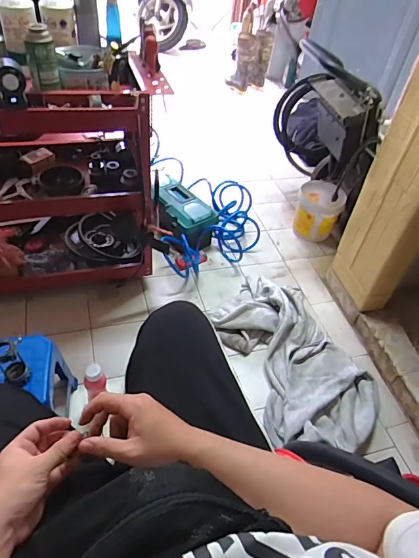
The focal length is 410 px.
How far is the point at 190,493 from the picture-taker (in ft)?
1.183

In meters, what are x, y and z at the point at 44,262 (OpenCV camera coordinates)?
(-0.580, -0.057, 1.445)

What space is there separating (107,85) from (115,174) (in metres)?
0.318

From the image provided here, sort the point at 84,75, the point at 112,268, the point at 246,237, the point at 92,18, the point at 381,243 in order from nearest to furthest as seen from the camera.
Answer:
the point at 84,75 → the point at 92,18 → the point at 381,243 → the point at 112,268 → the point at 246,237

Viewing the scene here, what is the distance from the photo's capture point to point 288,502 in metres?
0.451

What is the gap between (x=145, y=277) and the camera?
5.149ft

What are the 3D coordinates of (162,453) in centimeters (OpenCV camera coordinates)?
(-5.6, 20.7, 48.5)

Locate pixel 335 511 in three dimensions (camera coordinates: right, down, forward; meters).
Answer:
(0.135, 0.248, 0.438)

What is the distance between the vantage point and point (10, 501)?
442 mm

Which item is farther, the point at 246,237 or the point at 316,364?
the point at 246,237

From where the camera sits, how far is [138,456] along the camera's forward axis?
48.3 cm

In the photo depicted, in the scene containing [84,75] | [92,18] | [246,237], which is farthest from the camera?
[246,237]

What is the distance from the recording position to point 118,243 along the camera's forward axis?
1576 mm

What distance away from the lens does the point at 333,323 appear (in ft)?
5.121

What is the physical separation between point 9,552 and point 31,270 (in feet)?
3.648

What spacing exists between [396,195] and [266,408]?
763 mm

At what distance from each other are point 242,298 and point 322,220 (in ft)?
1.851

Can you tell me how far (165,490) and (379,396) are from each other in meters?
1.166

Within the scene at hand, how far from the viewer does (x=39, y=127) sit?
1662 millimetres

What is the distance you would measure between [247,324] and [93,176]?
0.713 meters

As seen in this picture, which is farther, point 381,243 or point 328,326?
point 328,326

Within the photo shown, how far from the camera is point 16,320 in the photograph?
1433 millimetres

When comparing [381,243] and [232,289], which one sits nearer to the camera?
[381,243]
